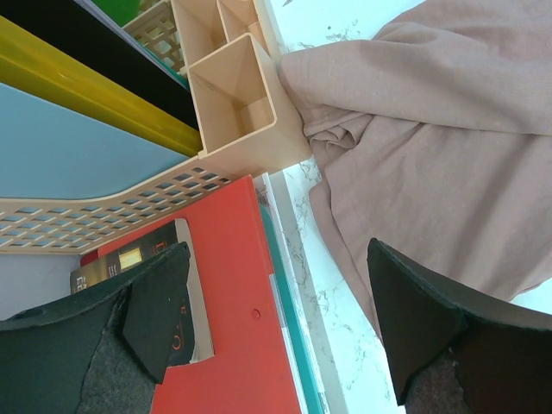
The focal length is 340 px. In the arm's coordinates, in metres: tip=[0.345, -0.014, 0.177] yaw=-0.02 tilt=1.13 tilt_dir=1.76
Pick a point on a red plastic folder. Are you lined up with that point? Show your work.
Red plastic folder: at (246, 379)
Where the gripper would land if lowered straight down: (354, 263)
Offset right in the picture ~ -0.086 m
Offset up in the picture ~ -0.095 m
Picture right, in the arm's axes = (cos(yaw), sin(yaw)) = (cos(-0.02), sin(-0.02)) = (1.000, -0.020)
Picture up, in the arm's axes = (-sin(yaw), cos(yaw)) = (0.020, 1.000)
Move = offset right * picture right + offset up * picture up = -0.086 * (1.000, -0.020) + (-0.095) * (0.020, 1.000) = (-0.088, -0.093) m
Goal = tip + move = (0.345, -0.014) + (-0.088, -0.093) = (0.257, -0.107) m
Distance to move = sqrt((-0.088)**2 + (-0.093)**2) = 0.128 m
Lined up (within 0.02 m)? 0.128 >= 0.02, so no
